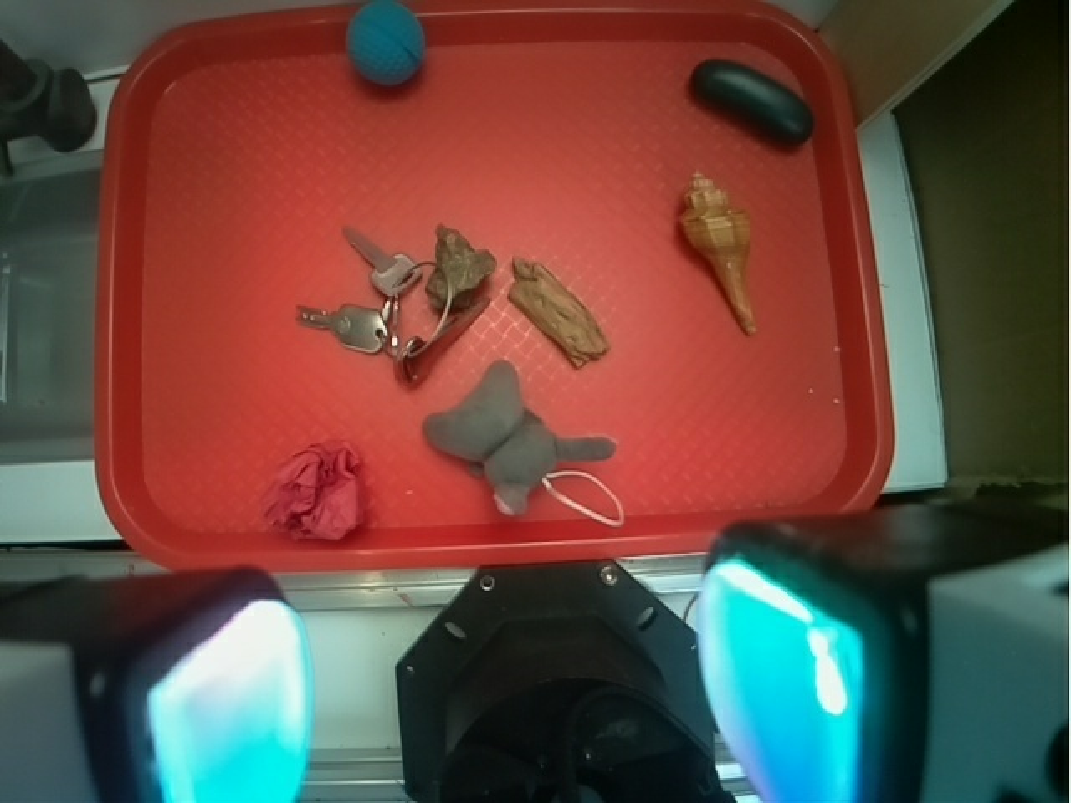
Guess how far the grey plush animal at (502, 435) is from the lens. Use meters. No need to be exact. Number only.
0.26

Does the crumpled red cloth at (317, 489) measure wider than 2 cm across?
yep

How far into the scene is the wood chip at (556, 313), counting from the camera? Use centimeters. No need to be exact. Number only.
28

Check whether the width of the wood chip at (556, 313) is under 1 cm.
nope

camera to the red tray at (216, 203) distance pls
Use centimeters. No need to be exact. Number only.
29

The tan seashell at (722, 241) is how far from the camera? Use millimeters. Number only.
271

